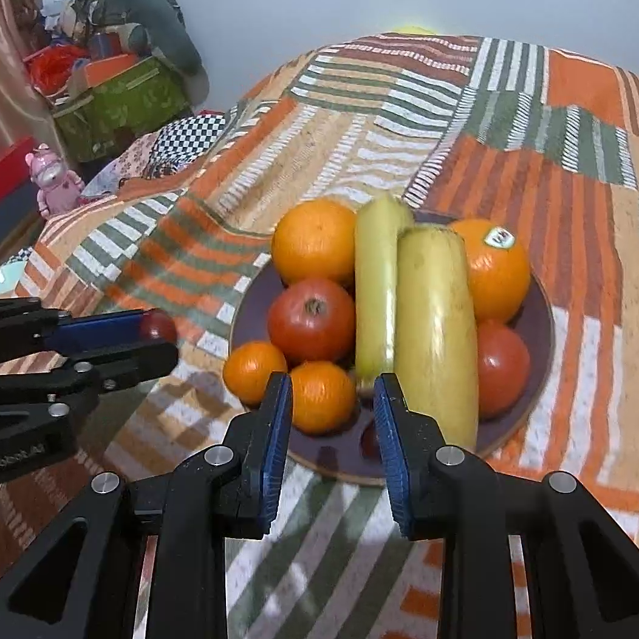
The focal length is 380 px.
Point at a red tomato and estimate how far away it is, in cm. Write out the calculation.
Location: (311, 321)
Opposite edges: (267, 321), (354, 318)
Span in pixels = sqrt((354 - 267)^2 + (321 - 318)^2) = 87 px
Real span: about 4.6 cm
Depth = focal length * real span / span in pixels = 380 * 4.6 / 87 = 20.1 cm
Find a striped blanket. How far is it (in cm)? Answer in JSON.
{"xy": [564, 148], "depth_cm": 31.2}
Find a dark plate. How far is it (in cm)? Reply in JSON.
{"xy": [334, 455], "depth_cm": 17.2}
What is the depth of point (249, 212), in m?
0.337
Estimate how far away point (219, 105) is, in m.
1.443
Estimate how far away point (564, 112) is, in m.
0.333
